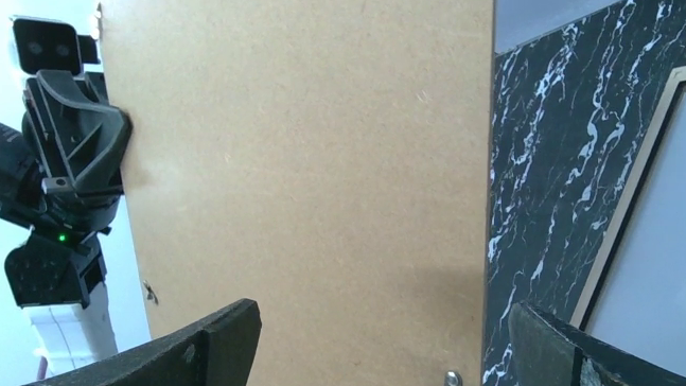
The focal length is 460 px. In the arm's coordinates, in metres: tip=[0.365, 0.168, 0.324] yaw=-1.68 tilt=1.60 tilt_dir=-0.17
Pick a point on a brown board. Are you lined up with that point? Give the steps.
Brown board: pixel (303, 102)
Going straight down, the gripper lands at: (455, 331)
Gap right in the picture ≈ 0.013 m (measured parallel to the ground, though from here the point appears left of the landing spot)
Gap up in the picture ≈ 0.081 m
Picture right, in the arm's axes = (cos(yaw), sin(yaw)) = (cos(-1.68), sin(-1.68)) = (-0.109, -0.994)
Picture up, in the arm's axes = (-sin(yaw), cos(yaw)) = (0.994, -0.109)
Move = gap right × picture right + gap up × picture up = 0.013 × (-0.109, -0.994) + 0.081 × (0.994, -0.109) = (0.079, -0.022) m
New position = tip + move = (0.365, 0.168) + (0.079, -0.022) = (0.444, 0.146) m
Distance to move = √(0.079² + (-0.022)²) = 0.082 m
Lined up (within 0.02 m)? 0.082 ≥ 0.02, so no
